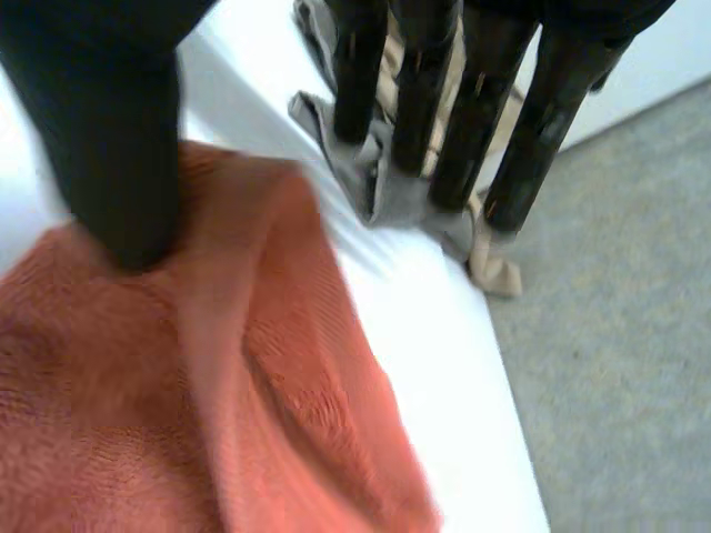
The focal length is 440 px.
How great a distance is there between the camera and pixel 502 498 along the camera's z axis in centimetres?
42.1

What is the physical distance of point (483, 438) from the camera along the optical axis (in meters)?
0.446

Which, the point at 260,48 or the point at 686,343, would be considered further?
the point at 686,343

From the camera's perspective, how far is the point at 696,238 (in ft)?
1.907

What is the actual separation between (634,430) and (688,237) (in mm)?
273

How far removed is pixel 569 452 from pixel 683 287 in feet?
0.853

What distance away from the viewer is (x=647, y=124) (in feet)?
2.326

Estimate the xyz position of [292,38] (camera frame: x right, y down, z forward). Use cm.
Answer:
(-6.0, -22.8, 44.1)

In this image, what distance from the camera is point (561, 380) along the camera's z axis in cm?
59.3

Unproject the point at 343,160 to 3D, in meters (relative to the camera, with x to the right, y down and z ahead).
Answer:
(-0.007, -0.094, 0.400)

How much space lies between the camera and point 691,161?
0.636m

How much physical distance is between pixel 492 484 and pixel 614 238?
429 millimetres

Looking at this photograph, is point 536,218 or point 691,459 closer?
point 691,459

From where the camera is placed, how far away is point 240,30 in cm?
35.4

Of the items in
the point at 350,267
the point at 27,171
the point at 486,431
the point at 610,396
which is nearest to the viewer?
the point at 27,171

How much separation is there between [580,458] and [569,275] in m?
0.259

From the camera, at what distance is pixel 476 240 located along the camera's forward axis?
630 mm

